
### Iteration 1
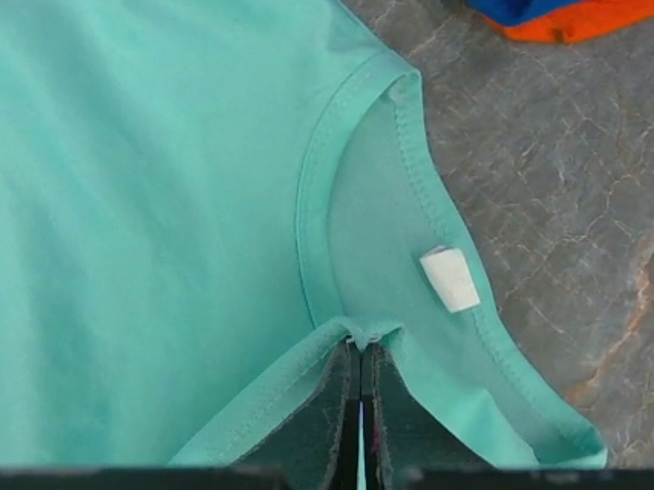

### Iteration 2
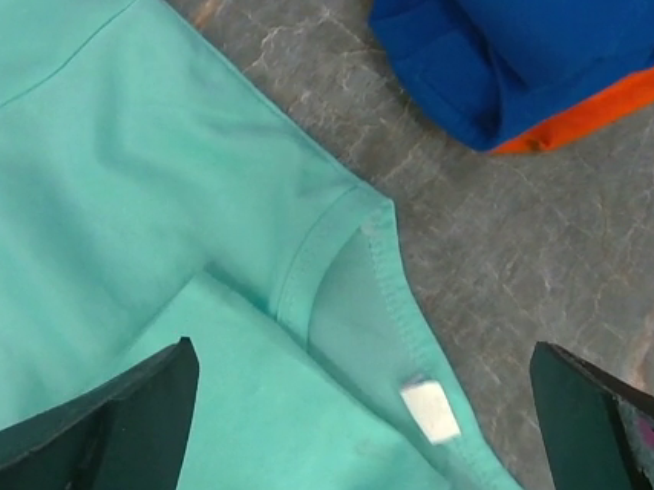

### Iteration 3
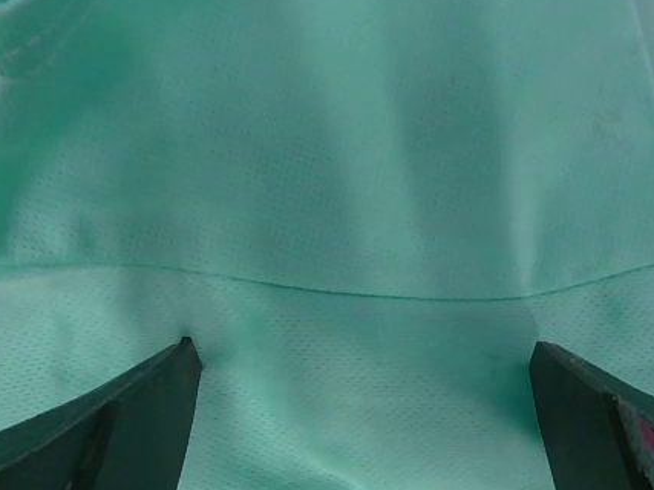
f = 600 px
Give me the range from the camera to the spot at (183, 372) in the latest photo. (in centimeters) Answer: 14.1 cm.
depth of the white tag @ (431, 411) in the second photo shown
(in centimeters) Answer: 24.6 cm.
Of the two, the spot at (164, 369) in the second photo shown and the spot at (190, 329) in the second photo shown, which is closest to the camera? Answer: The spot at (164, 369) in the second photo shown.
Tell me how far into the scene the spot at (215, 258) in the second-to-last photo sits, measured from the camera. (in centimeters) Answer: 26.1 cm.
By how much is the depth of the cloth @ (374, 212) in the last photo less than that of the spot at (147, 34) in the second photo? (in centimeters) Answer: 12.4 cm.
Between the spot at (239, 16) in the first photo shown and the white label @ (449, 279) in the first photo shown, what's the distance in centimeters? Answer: 14.3 cm.
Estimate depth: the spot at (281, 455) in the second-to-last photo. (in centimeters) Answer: 25.2 cm.
